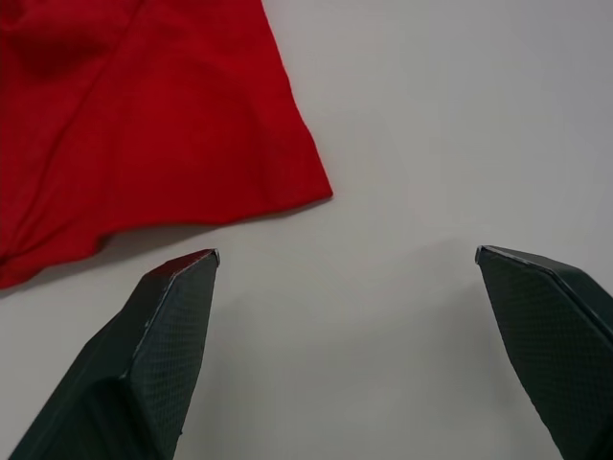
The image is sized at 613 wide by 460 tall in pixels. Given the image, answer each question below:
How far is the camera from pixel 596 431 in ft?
0.202

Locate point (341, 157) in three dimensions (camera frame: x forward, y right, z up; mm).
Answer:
(126, 11, 24)

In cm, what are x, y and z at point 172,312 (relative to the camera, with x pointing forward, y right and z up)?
(6.9, -2.5, -1.5)

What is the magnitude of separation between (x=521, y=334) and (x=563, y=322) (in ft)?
0.049

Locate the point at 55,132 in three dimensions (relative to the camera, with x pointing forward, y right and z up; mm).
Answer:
(147, -100, 38)

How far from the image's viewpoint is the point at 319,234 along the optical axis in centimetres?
11.7

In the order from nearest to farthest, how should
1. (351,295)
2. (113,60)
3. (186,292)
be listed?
(186,292) < (351,295) < (113,60)

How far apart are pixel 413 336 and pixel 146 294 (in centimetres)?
6.6

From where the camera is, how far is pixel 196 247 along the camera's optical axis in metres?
0.120

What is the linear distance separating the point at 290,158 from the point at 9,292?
0.102 m

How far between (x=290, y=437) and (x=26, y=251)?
10.9 cm

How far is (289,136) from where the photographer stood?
13.2 cm

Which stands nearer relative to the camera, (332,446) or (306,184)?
(332,446)

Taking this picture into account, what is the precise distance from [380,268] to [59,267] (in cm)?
10.3

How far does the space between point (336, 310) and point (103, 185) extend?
0.094m

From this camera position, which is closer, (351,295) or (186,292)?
(186,292)

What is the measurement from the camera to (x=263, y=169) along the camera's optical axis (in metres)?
0.130

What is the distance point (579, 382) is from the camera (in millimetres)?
63

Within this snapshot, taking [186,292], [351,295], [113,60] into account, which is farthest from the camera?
[113,60]

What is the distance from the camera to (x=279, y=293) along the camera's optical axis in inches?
4.33

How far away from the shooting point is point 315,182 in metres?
0.124

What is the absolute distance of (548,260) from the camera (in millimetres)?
78
